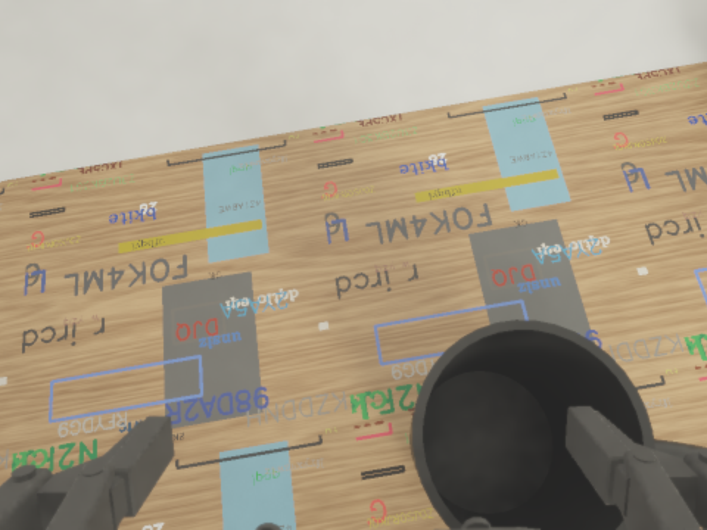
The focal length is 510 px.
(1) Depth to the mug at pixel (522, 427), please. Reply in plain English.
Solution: About 228 millimeters from the camera.
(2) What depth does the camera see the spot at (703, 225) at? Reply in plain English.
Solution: Depth: 254 millimeters.
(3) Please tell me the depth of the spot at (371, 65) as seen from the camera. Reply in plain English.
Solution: It's 307 millimeters away.
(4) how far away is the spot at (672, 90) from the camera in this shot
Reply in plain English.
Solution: It's about 281 millimeters away.
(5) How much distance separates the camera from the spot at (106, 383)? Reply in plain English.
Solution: Depth: 258 millimeters.
